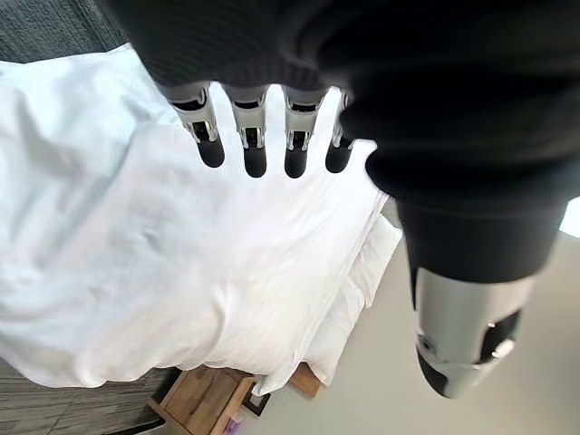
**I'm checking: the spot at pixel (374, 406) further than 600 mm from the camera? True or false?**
True.

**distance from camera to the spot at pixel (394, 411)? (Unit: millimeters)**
1192 mm.

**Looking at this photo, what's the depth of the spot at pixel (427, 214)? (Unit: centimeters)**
6.1 cm.

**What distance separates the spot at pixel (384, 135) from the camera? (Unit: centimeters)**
5.8 cm.

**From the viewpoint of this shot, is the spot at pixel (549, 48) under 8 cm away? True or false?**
True.

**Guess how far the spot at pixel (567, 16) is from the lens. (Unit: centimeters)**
3.7 cm.

